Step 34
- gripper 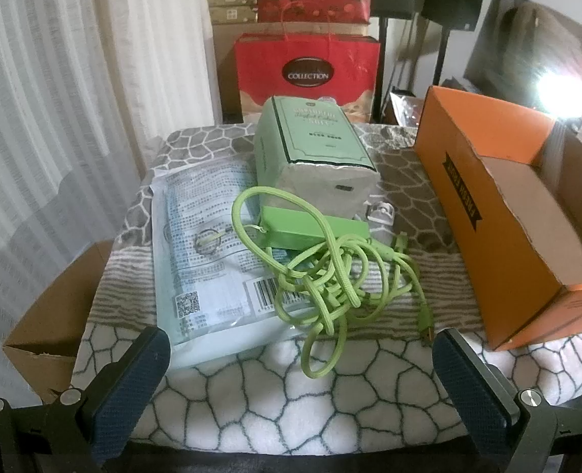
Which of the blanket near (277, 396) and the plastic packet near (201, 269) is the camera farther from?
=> That's the plastic packet.
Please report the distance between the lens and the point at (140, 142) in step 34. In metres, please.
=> Somewhere near 0.437 m.
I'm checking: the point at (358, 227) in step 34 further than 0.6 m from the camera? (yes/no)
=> No.
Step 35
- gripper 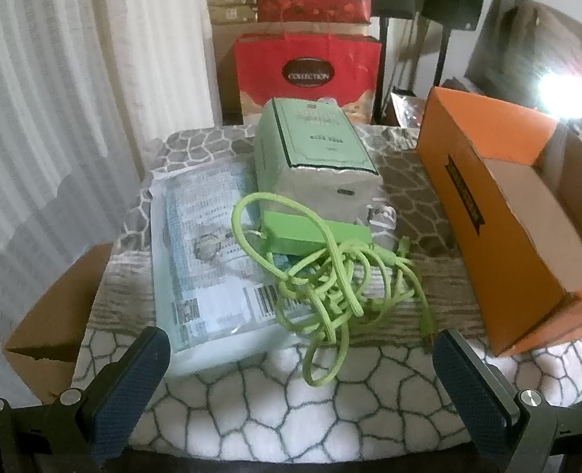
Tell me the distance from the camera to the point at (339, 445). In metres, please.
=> 0.172 m or so.
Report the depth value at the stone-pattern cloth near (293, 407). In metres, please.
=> 0.192 m or so.
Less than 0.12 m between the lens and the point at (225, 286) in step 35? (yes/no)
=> No.
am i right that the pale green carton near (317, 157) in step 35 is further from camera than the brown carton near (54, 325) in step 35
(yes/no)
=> No.
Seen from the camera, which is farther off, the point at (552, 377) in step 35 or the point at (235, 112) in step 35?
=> The point at (235, 112) in step 35 is further.
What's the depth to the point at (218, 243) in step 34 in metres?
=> I'd estimate 0.263 m.
